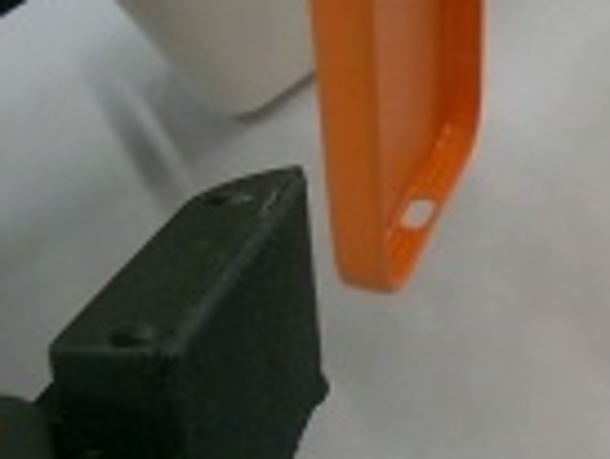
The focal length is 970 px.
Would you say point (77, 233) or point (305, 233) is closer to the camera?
point (305, 233)

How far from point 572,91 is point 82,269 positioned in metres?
0.183

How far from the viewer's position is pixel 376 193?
7.28 inches

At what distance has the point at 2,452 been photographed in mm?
75

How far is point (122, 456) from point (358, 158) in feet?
0.356

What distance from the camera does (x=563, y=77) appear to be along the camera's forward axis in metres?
0.312

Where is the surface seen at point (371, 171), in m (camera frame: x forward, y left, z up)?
(0.181, -0.013, 0.011)

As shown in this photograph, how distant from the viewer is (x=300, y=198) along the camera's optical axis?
0.103m

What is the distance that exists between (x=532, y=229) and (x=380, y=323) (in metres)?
0.051

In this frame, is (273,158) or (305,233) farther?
(273,158)

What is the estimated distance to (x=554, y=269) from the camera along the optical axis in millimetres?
260

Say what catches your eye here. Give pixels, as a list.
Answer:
- phone case (402,6)

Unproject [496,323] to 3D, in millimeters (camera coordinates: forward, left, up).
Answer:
(257, -51, -25)

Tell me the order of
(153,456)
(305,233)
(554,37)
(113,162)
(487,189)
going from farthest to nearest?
(113,162), (554,37), (487,189), (305,233), (153,456)

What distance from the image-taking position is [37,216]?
0.408 m

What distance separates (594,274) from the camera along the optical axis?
0.823 ft

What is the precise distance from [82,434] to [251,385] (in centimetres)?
1.6

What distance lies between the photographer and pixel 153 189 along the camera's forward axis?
1.255 feet
